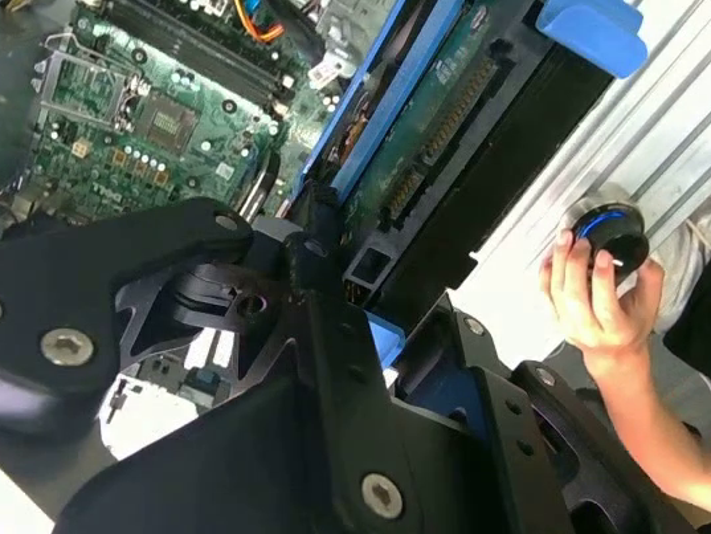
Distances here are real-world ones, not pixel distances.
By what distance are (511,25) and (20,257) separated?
89mm

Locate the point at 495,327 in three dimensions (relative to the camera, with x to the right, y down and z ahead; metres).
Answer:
(0.147, 0.064, 0.560)

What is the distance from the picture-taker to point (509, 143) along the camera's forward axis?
10.3cm

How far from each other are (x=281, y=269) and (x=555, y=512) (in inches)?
2.71

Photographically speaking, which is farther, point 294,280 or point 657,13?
point 657,13

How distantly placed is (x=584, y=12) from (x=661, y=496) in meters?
0.085

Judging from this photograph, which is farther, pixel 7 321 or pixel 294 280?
pixel 294 280

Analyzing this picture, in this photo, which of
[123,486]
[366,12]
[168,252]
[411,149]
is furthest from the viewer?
[366,12]

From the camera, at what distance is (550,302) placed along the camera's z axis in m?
0.501

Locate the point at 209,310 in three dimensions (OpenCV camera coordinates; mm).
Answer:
(-30, 9, 105)

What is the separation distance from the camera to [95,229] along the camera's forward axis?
0.086m

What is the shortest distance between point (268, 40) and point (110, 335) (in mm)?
331

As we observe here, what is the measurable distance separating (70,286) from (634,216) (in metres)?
0.482

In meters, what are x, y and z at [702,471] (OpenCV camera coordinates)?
(0.422, 0.249, 0.653)

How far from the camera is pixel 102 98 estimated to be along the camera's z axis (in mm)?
398

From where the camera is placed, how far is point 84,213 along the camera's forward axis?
45.1cm

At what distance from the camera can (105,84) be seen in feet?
1.286

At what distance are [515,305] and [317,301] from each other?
485mm

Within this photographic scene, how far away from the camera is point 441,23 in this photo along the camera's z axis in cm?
11.8

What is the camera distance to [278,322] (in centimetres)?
10.0

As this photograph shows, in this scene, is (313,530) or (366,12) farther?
(366,12)

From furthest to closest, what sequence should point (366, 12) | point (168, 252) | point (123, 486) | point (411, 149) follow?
point (366, 12) > point (411, 149) > point (168, 252) > point (123, 486)

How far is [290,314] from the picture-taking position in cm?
9.6
